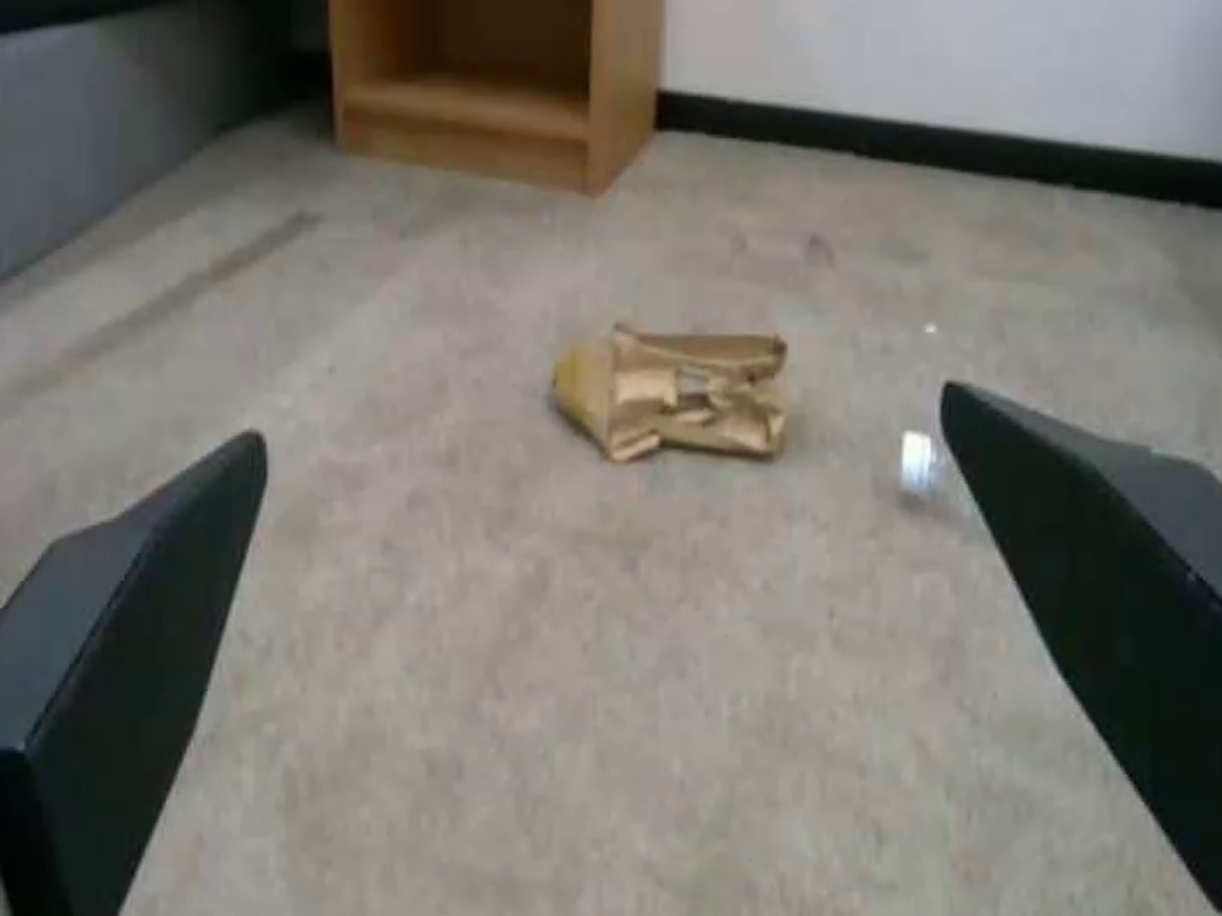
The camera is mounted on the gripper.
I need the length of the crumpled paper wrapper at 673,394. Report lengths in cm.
17.5 cm
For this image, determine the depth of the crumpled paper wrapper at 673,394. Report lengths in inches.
25.2 in
